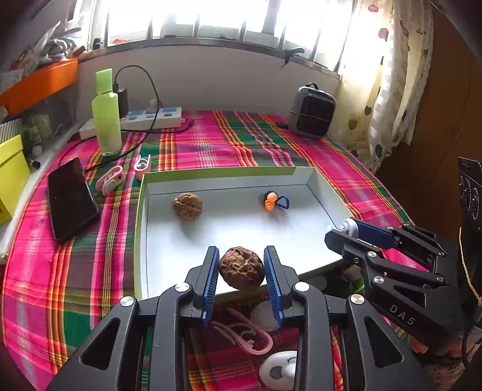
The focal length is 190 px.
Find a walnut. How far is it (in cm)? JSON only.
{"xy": [241, 268], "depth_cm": 10.1}
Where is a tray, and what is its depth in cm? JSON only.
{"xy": [141, 228], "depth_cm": 15.6}
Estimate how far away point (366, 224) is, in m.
0.145
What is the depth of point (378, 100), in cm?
42.7
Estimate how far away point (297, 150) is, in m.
0.377
